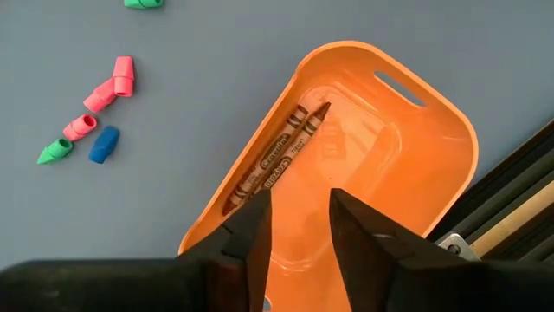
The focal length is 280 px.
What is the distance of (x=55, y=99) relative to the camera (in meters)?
0.182

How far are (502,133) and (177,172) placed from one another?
9.00 inches

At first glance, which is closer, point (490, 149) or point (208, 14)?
point (208, 14)

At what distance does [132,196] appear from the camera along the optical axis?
19.8 cm

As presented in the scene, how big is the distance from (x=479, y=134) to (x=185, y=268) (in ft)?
0.733

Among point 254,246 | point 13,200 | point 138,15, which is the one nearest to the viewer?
point 254,246

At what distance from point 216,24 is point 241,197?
0.113m

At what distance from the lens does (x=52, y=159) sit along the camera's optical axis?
18.2cm

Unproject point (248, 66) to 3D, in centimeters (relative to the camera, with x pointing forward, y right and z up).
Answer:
(18.1, -1.8, 5.7)

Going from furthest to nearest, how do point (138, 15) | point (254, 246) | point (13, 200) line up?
point (13, 200), point (138, 15), point (254, 246)

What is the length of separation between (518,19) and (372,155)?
0.126 metres

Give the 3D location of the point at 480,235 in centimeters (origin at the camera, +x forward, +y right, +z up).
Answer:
(19.7, 14.5, -5.7)

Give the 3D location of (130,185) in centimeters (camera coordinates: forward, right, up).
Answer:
(19.6, -10.2, -2.2)

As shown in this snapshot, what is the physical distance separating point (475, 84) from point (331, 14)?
108 mm

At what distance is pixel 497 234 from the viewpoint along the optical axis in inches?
7.88

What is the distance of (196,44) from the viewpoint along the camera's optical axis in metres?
0.178

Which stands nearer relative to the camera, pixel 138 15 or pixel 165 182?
pixel 138 15

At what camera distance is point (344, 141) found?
0.620ft

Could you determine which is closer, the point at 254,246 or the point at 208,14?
the point at 254,246

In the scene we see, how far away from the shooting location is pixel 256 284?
0.073 m

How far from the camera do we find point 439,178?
5.98 inches

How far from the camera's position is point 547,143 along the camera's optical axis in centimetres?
19.3

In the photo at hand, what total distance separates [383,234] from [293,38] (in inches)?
5.72
